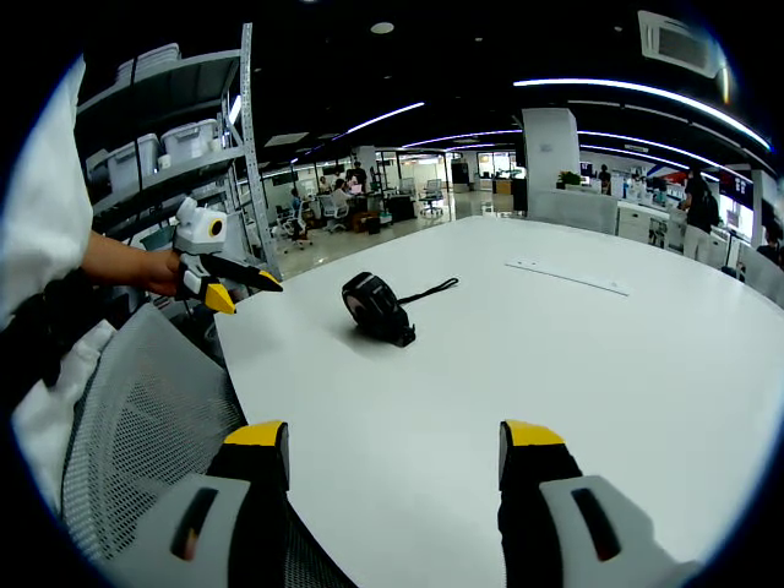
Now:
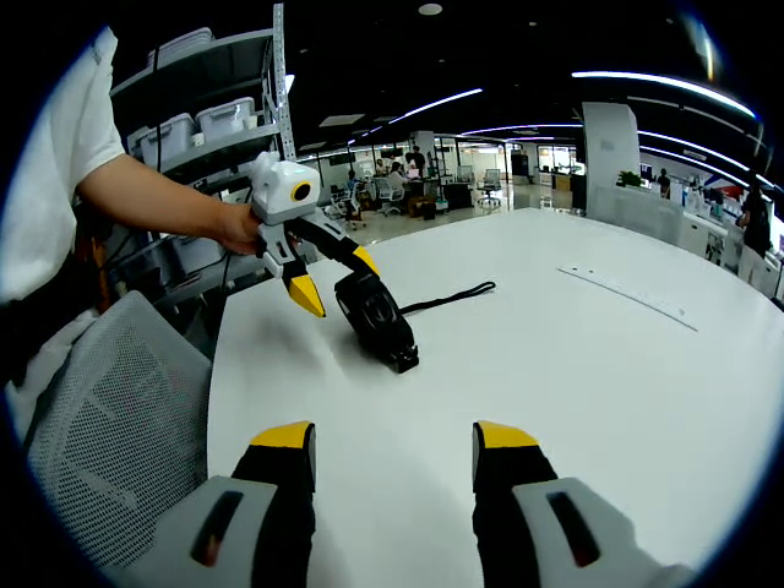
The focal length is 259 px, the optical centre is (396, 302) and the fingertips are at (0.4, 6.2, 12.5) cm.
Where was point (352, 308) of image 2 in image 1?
[362, 299]
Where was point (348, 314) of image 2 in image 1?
[355, 307]
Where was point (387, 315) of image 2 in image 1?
[392, 303]
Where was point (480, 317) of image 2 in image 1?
[452, 305]
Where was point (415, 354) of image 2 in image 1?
[413, 331]
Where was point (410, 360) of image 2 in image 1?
[410, 335]
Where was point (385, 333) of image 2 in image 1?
[390, 316]
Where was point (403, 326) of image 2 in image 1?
[401, 312]
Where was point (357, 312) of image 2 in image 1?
[367, 302]
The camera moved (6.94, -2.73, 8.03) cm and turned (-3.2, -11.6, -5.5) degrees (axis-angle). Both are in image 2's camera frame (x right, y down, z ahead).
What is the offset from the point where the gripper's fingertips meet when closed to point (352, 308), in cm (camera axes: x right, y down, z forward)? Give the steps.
In image 1: (362, 299)
Lens distortion: small
With the camera's turn undone = (362, 299) rotated by (3.2, 11.6, 5.5) degrees = (416, 284)
Parallax in x = 416 - 352 = 64 px
Pixels from centre = 416 - 396 = 20 px
Depth = (focal length · move right - pixels from centre · move ahead) / parallax = (259 · 6.94 - 20 · 8.03) / 64 = (1797.46 - 160.6) / 64 = 1636.86 / 64 = 25.6 cm
Right of the camera ≈ -4.5 cm
Down from the camera ≈ 0.6 cm
From the fingertips = (right, down, depth) - fingertips = (-4.5, 0.6, 25.6) - (0.4, 6.2, 12.5) = (-4.9, -5.6, 13.1) cm
Would closing now pinch that exact spot? no
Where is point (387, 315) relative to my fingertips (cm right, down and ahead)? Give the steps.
In image 1: (392, 303)
Lens distortion: small
With the camera's turn undone = (392, 303) rotated by (3.2, 11.6, 5.5) degrees = (446, 291)
Parallax in x = 446 - 387 = 59 px
Pixels from centre = 446 - 396 = 50 px
Depth = (focal length · move right - pixels from centre · move ahead) / parallax = (259 · 6.94 - 50 · 8.03) / 59 = (1797.46 - 401.5) / 59 = 1395.96 / 59 = 23.7 cm
Right of the camera = (x - centre x) · depth / focal length = (387 - 396) · 23.7 / 259 = -0.8 cm
Down from the camera = (y - centre y) · depth / focal length = (315 - 302) · 23.7 / 259 = 1.2 cm
From the fingertips = (right, down, depth) - fingertips = (-0.8, 1.2, 23.7) - (0.4, 6.2, 12.5) = (-1.2, -5.0, 11.2) cm
Would closing now pinch that exact spot? no
